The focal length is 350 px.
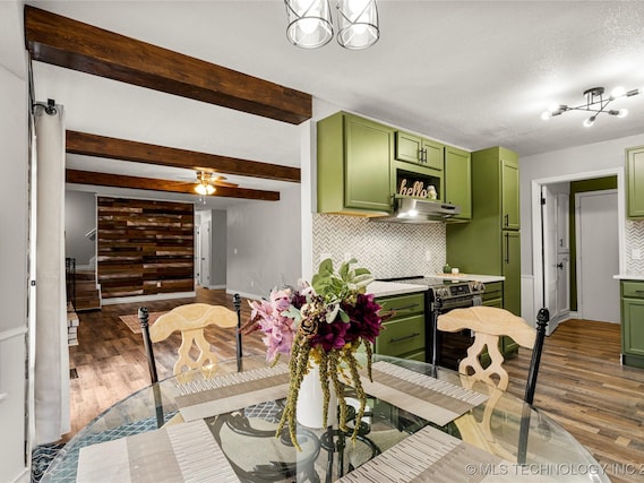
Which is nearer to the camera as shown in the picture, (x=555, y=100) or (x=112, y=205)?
(x=555, y=100)

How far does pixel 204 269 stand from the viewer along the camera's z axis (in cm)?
1051

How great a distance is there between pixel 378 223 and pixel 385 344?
1.39m

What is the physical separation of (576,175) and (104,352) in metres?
6.09

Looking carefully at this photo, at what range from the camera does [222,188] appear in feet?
22.5

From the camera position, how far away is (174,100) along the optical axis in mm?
2973

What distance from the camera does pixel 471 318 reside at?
66.0 inches

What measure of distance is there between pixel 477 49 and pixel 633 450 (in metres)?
2.57

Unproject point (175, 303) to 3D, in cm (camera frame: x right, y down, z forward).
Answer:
(-318, 135, 751)

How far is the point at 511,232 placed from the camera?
4213 mm

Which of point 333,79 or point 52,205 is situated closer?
point 52,205

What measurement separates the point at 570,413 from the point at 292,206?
5.77 meters

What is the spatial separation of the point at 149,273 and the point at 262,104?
21.6ft

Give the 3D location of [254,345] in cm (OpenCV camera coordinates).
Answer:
(-85, 130, 434)

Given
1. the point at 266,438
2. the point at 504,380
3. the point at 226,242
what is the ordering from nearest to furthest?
the point at 266,438, the point at 504,380, the point at 226,242

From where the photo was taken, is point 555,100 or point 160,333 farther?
point 555,100

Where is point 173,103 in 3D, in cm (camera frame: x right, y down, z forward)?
(-130, -121, 303)

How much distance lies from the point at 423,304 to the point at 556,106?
207 cm

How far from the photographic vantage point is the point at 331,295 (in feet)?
3.08

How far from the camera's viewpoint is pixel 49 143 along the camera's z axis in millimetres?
2163

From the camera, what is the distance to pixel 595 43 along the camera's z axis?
7.31ft

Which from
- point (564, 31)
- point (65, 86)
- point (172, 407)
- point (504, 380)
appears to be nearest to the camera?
point (172, 407)

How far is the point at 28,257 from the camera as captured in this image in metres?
1.94
